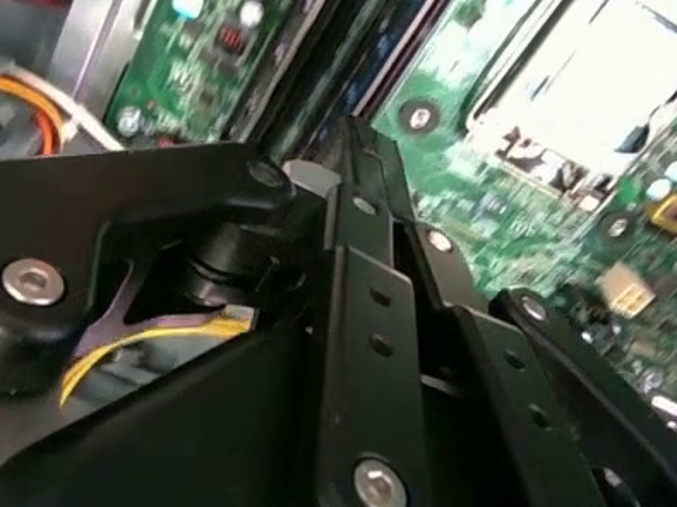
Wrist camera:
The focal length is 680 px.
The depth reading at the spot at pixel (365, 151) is 15.4cm.
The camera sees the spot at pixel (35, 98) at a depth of 17.2cm.
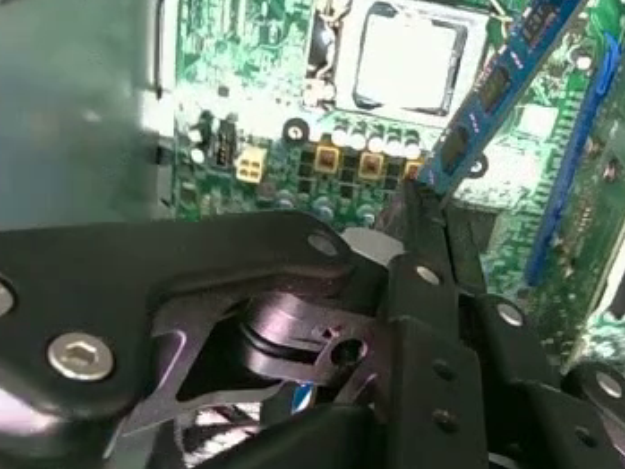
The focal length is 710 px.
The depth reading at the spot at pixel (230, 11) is 27.4cm.
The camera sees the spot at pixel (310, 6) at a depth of 27.0cm.
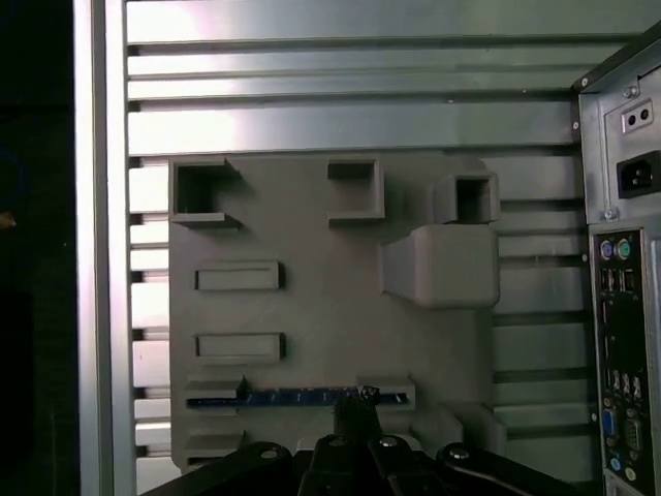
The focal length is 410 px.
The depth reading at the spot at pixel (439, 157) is 28.1cm.
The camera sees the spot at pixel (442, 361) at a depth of 27.5cm.
